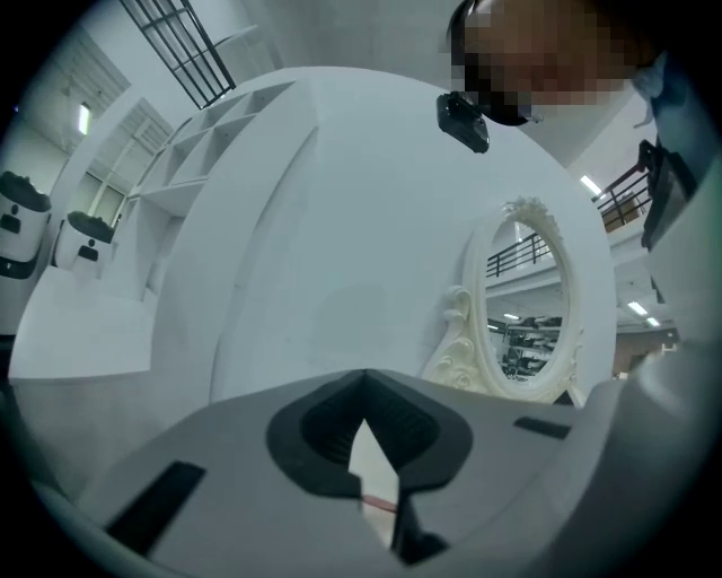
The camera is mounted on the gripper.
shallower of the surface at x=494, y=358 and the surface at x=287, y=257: the surface at x=494, y=358
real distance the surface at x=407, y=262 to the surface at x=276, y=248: 418 mm
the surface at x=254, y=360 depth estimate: 452 mm
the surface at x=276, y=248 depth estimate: 520 mm
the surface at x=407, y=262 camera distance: 478 mm
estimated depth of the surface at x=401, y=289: 465 mm
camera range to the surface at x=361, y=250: 496 mm
